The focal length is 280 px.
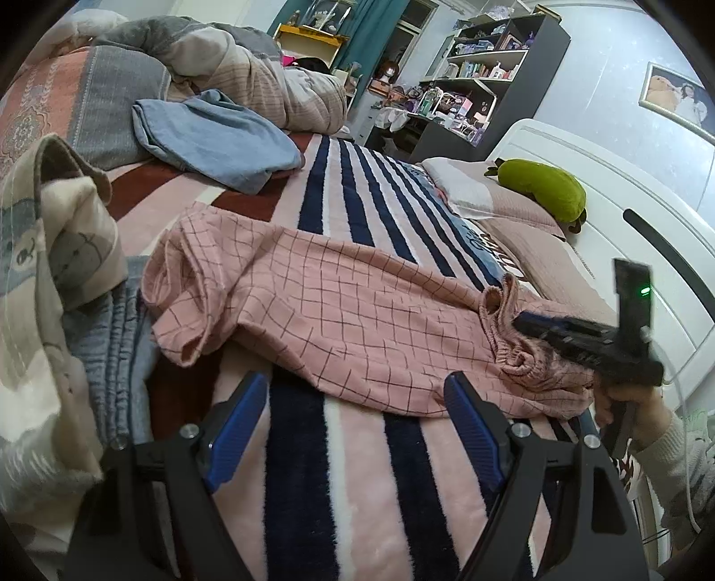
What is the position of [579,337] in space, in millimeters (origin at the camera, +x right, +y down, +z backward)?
(200, 33, -182)

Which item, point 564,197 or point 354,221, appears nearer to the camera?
point 354,221

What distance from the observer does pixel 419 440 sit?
161 mm

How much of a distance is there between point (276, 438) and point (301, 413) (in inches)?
0.89

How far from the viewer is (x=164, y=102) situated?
288 millimetres

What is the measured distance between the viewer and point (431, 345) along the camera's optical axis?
234 mm

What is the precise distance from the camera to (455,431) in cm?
17.6

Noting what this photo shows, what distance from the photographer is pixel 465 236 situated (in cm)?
61.7

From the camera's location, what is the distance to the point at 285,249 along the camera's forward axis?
0.250 metres

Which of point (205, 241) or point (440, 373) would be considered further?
point (440, 373)

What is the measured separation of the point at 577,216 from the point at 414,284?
0.878m

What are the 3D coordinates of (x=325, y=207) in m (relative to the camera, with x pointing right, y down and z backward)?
(-0.043, -0.140, -0.393)

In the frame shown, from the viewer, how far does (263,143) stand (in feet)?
1.233

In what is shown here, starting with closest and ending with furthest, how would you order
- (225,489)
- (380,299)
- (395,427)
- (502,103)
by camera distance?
(225,489)
(395,427)
(380,299)
(502,103)

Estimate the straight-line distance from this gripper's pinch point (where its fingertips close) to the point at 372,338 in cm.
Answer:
7.6

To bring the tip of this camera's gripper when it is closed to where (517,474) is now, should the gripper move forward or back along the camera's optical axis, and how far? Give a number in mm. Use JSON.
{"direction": "back", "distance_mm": 79}

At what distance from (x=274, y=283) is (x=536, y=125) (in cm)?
158.6

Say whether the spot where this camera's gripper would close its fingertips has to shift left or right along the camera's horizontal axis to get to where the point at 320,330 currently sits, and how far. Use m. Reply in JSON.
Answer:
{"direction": "left", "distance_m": 0.024}

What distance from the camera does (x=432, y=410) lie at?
177 millimetres

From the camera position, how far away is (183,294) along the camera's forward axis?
129 millimetres

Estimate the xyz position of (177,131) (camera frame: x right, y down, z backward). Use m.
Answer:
(-0.276, -0.264, -0.299)

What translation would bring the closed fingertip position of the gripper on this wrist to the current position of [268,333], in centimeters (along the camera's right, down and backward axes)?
(-4.3, -1.9, -0.3)

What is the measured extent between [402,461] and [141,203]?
334 mm

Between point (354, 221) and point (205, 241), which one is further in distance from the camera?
point (354, 221)

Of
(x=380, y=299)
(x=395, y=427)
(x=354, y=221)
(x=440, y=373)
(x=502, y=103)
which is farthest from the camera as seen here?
(x=502, y=103)

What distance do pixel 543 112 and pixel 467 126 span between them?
0.581m

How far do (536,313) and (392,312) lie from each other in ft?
0.508
